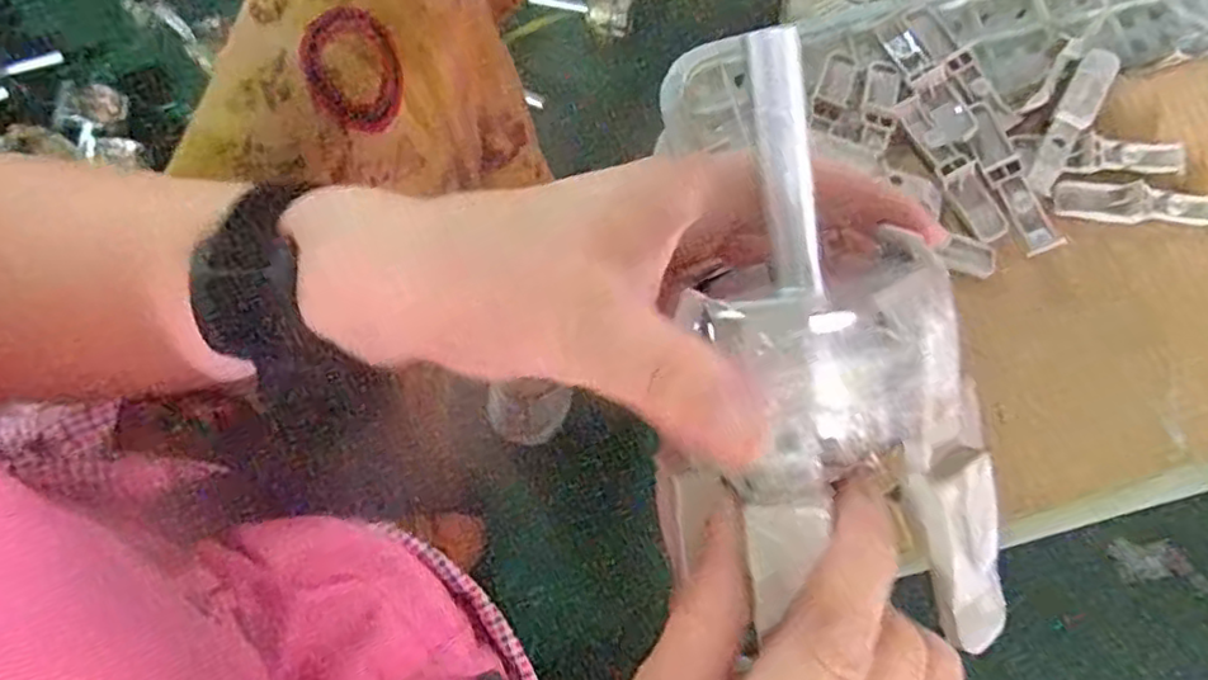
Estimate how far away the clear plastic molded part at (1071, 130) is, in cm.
45.3
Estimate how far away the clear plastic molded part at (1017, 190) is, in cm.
44.6
